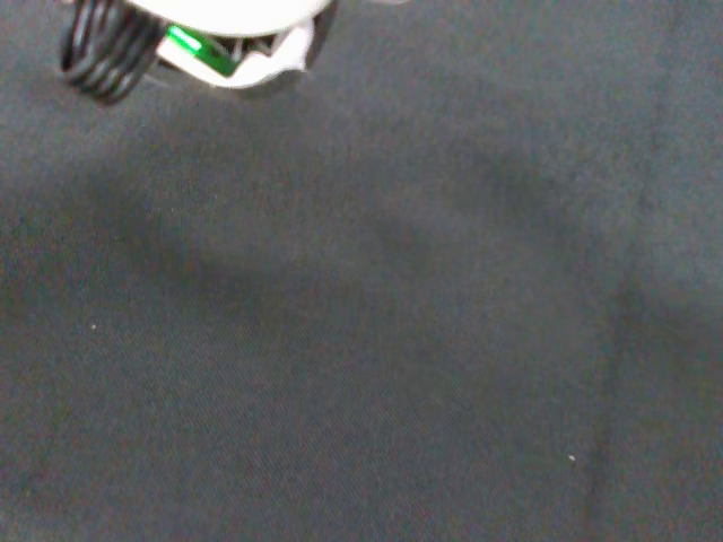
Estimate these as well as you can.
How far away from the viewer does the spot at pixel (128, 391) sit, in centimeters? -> 16
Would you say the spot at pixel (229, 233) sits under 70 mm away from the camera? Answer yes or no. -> No.
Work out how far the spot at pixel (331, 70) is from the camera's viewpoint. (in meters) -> 0.21
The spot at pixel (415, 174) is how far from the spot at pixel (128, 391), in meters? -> 0.10
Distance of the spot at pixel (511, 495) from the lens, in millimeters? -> 163
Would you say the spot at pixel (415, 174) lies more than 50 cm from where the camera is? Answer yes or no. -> No.
